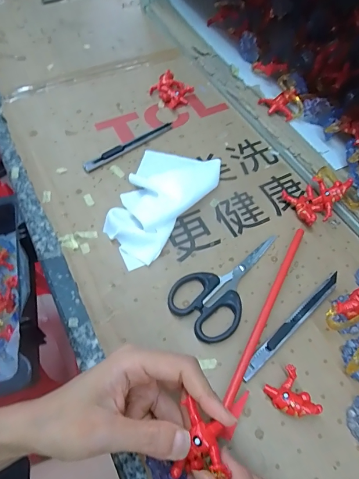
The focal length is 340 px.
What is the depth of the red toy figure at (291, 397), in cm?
26.0
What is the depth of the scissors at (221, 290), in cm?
31.6
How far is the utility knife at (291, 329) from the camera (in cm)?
29.6
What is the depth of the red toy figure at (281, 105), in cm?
41.3
